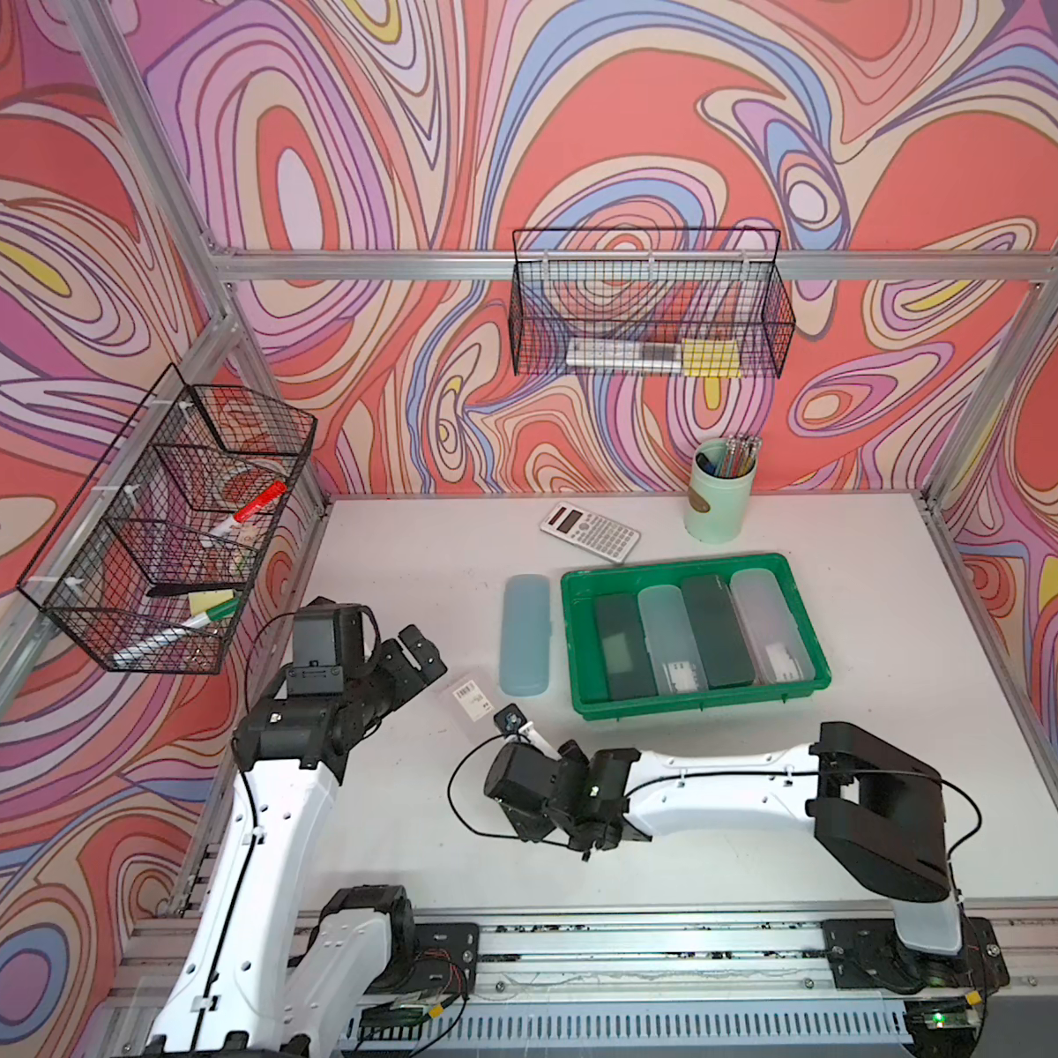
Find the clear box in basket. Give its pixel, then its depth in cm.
(651, 354), 83.7 cm
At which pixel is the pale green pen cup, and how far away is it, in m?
(718, 509), 1.099 m
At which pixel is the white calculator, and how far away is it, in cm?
(608, 539), 115.0 cm
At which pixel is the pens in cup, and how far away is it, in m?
(740, 452), 1.062 m
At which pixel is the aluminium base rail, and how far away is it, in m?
(689, 990), 0.737 m
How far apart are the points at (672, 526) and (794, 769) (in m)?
0.72
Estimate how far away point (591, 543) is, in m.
1.14
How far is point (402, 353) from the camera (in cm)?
104.5
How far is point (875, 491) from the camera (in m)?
1.27
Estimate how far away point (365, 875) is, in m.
0.81
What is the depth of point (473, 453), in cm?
119.1
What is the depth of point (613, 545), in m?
1.14
